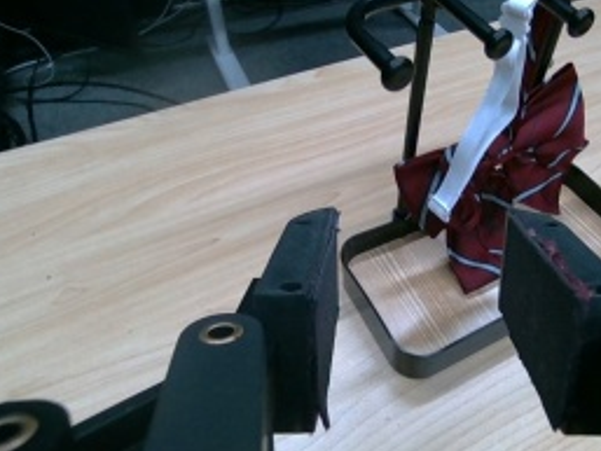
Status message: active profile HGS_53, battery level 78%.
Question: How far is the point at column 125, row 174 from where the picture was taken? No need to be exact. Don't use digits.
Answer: four hundred thirty-eight millimetres

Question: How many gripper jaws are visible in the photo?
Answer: There are two gripper jaws visible.

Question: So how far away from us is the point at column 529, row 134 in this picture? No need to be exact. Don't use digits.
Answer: two hundred ninety-three millimetres

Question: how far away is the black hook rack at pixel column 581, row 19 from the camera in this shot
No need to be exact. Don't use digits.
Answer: one hundred ninety-seven millimetres

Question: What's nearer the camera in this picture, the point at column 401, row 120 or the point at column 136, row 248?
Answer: the point at column 136, row 248

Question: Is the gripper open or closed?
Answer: The gripper is open.

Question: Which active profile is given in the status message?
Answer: The active profile is HGS_53.

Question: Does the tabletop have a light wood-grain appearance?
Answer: Yes, it does.

